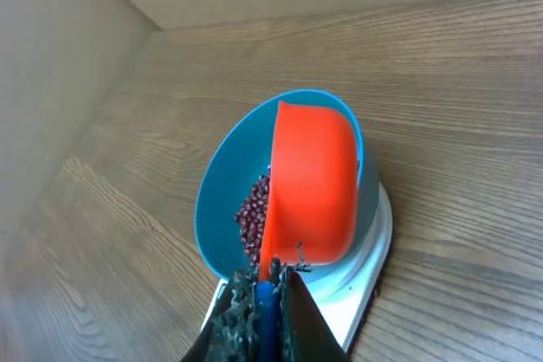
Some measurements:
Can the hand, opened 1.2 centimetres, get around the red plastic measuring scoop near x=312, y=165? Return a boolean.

false

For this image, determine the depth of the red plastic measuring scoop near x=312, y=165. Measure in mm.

roughly 126 millimetres

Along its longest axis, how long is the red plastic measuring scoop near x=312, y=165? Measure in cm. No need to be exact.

roughly 5 centimetres

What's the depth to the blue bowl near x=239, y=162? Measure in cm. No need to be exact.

roughly 38 centimetres

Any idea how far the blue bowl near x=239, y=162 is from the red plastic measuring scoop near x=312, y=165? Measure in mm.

roughly 257 millimetres

